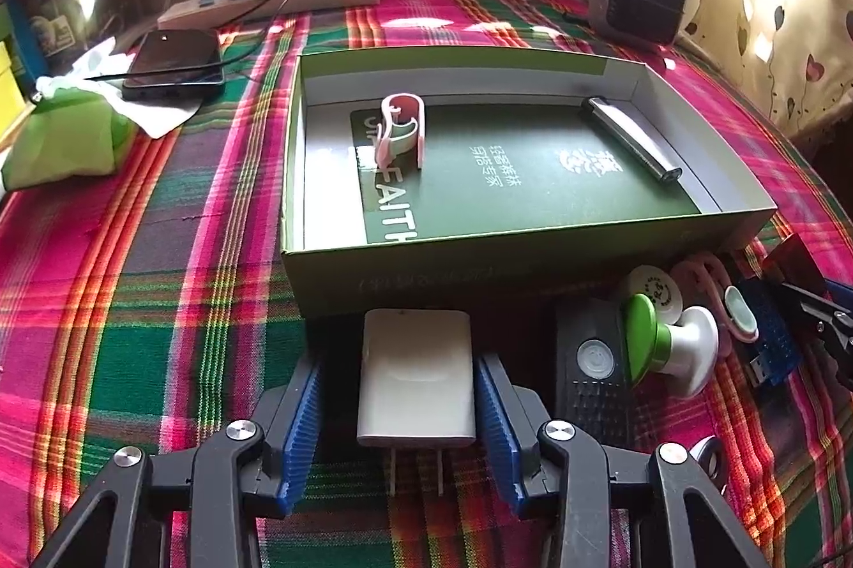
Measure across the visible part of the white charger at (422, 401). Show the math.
Real size: about 3.1 cm
Edge pixels: (359, 401), (473, 401)
Size in the image = 473 - 359 = 114 px
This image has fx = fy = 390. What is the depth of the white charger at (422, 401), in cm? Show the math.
Depth = focal length * real size / size in the image = 390 * 3.1 / 114 = 10.6 cm
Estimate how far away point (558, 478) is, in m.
0.066
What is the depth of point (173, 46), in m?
0.261
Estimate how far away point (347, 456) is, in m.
0.108
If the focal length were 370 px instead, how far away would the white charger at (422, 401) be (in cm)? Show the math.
Depth = focal length * real size / size in the image = 370 * 3.1 / 114 = 10.1 cm
